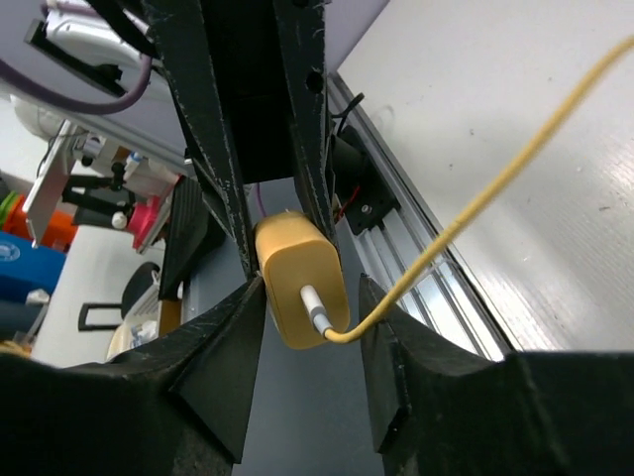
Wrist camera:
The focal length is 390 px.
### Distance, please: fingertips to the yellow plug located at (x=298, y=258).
0.017m.

